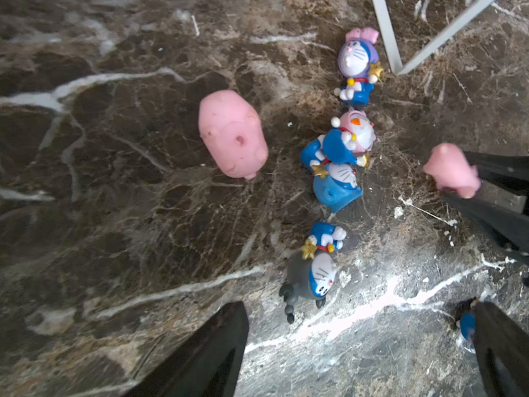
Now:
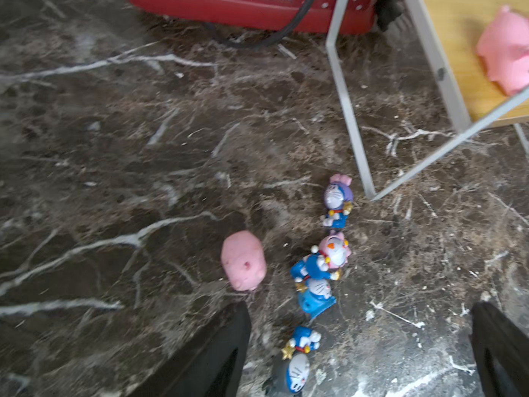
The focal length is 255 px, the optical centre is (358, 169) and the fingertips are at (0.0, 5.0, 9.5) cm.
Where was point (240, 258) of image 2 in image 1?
[228, 128]
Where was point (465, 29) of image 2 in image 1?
out of view
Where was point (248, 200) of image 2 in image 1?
[230, 58]
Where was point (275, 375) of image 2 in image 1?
[294, 278]
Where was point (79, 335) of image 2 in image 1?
out of view
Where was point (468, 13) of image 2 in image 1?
out of view
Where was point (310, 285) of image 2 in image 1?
[331, 170]
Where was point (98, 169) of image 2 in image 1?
out of view
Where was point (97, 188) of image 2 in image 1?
out of view
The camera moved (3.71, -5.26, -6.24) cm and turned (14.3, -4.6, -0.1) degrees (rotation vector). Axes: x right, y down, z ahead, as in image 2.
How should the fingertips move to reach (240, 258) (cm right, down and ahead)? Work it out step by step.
In image 1: (228, 128)
Lens distortion: small, but non-square pixels can throw off triangulation
Estimated depth ≈ 20.6 cm
Right of the camera ≈ -9.6 cm
Down from the camera ≈ 6.7 cm
From the fingertips = (right, down, depth) − fingertips = (-9.6, 6.7, 20.6) − (0.0, 5.0, 9.5) = (-9.6, 1.7, 11.1) cm
Between the fingers? no
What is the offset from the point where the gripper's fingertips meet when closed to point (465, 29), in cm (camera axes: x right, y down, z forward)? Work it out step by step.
In image 1: out of view, so can't triangulate
Estimated depth ≈ 17.5 cm
Right of the camera ≈ 7.3 cm
Down from the camera ≈ -9.0 cm
From the fingertips = (right, down, depth) − fingertips = (7.3, -9.0, 17.5) − (0.0, 5.0, 9.5) = (7.3, -14.0, 8.0) cm
Between the fingers? no
